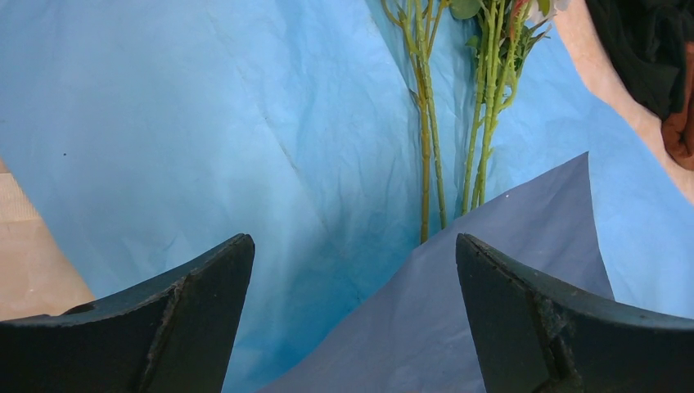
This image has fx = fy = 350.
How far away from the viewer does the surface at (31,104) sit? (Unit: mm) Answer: about 187 mm
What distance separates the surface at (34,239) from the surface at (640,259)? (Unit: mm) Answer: about 610 mm
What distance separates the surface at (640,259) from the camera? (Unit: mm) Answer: about 457 mm
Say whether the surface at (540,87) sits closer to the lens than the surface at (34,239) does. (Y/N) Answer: N
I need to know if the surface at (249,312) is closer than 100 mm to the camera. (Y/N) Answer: N
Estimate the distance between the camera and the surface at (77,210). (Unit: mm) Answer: about 190 mm
